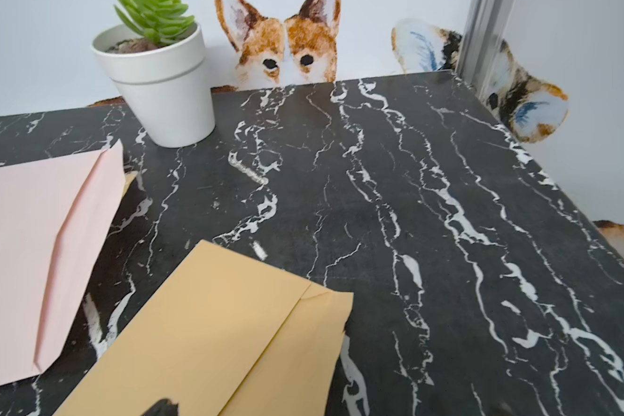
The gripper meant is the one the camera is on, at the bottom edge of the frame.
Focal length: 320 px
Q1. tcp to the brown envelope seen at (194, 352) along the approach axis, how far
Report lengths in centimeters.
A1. 7.4 centimeters

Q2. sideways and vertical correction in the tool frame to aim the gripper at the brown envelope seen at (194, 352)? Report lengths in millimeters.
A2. 83 millimeters to the left; 54 millimeters down

